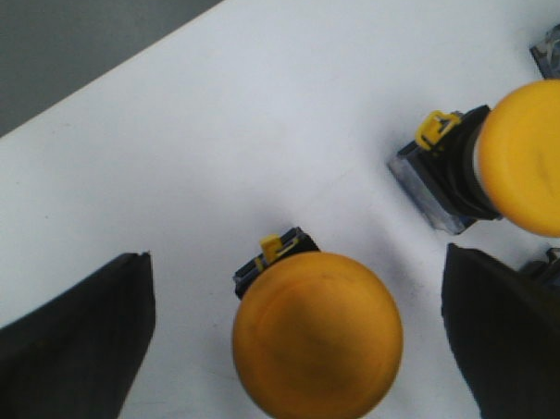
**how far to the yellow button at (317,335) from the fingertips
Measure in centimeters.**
1.7 centimeters

